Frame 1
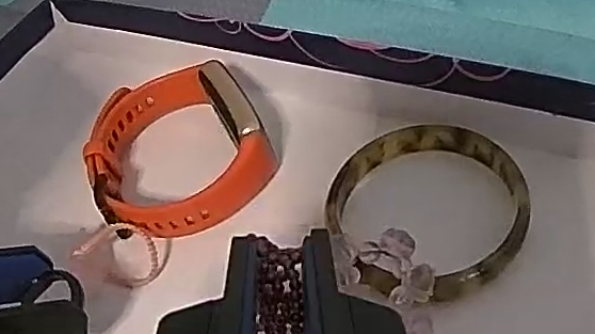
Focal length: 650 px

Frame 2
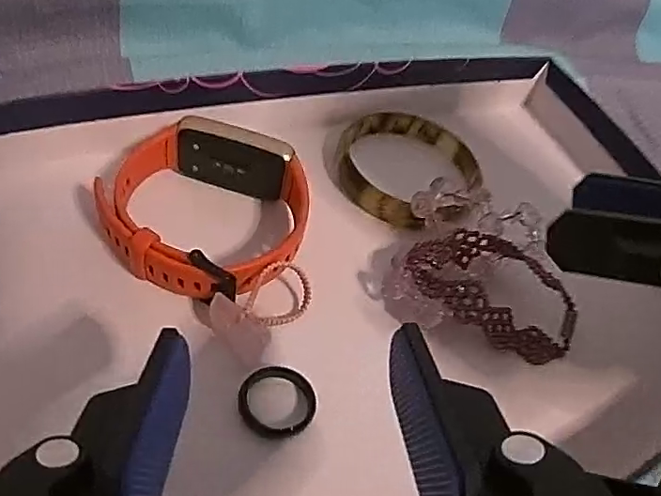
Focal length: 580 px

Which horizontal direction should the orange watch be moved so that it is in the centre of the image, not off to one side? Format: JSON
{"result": "right"}

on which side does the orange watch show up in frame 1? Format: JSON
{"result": "left"}

